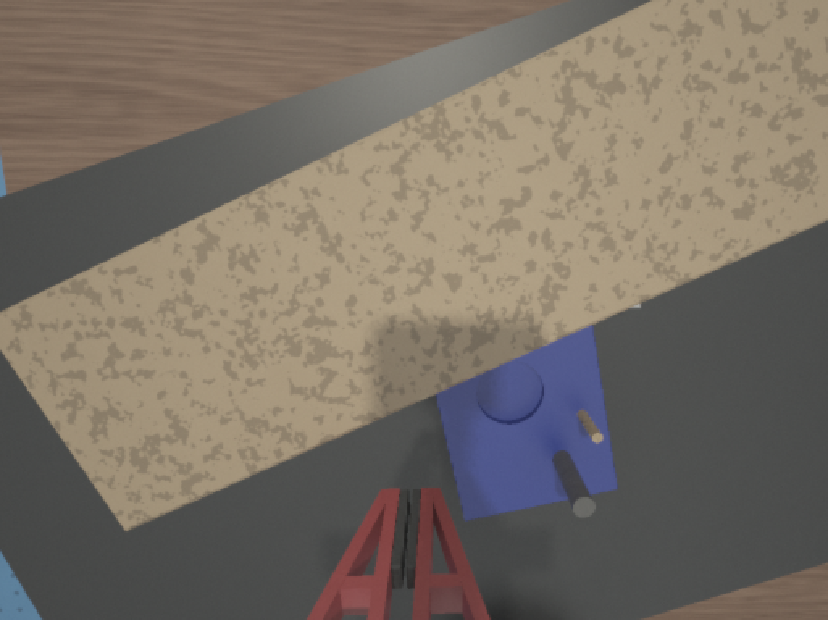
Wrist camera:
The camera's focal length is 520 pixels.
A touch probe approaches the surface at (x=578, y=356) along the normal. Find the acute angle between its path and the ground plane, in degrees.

Around 90 deg.

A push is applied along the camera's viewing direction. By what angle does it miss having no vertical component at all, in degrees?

Around 77 deg.

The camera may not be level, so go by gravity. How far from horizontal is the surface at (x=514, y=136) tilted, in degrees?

Around 0 deg.

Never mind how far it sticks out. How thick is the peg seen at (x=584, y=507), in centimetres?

Around 0.9 centimetres.

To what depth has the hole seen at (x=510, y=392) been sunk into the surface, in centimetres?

Around 0.4 centimetres.

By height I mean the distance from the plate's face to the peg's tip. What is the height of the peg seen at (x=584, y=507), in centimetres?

Around 3.8 centimetres.

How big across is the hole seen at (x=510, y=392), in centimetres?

Around 3.1 centimetres.

